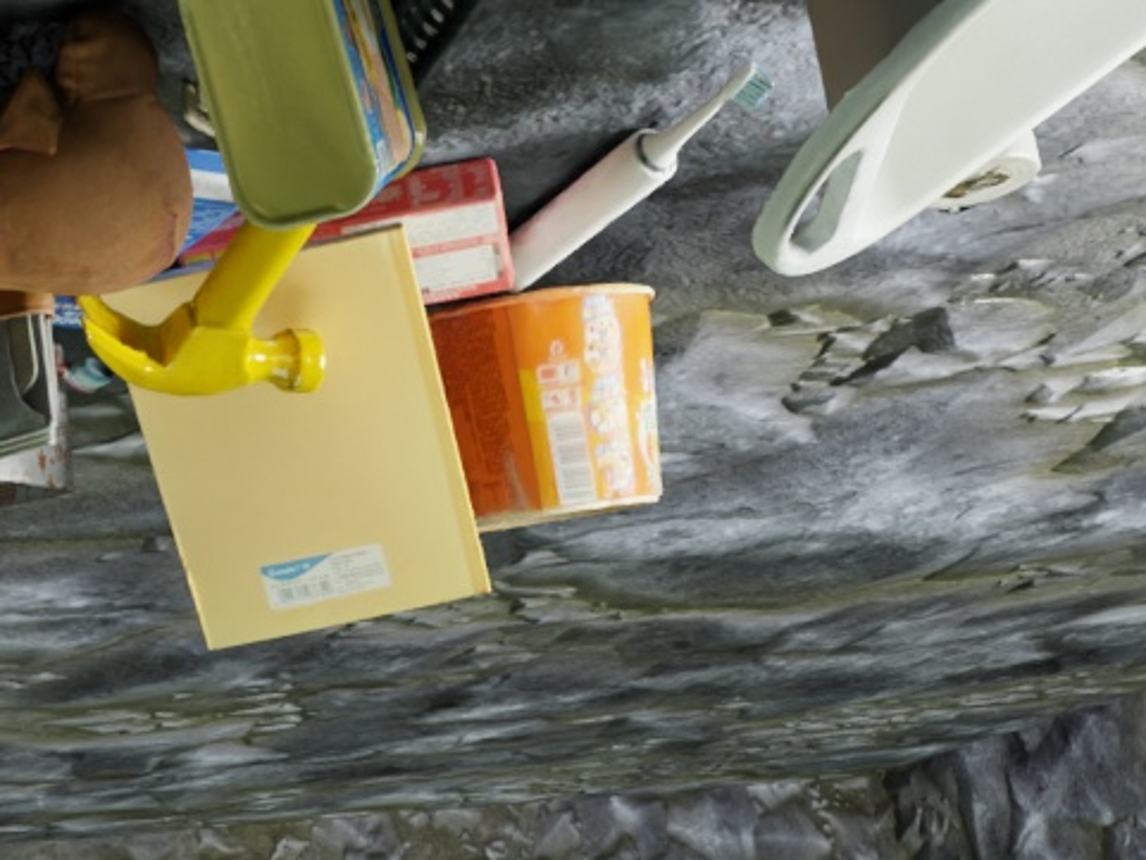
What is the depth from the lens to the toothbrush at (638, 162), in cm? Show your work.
Opposite edges: (513, 269), (759, 71)
Actual size across the line of sight ≈ 14.8 cm
Size in pixels = sqrt((759 - 513)^2 + (269 - 71)^2) = 316 px
Focal length ≈ 2190 px
Depth = focal length * actual size / size in pixels = 2190 * 14.8 / 316 = 102.6 cm
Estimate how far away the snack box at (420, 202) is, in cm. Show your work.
Opposite edges: (182, 267), (505, 207)
Actual size across the line of sight ≈ 15.5 cm
Size in pixels = sqrt((505 - 182)^2 + (267 - 207)^2) = 329 px
Depth = focal length * actual size / size in pixels = 2190 * 15.5 / 329 = 103.2 cm
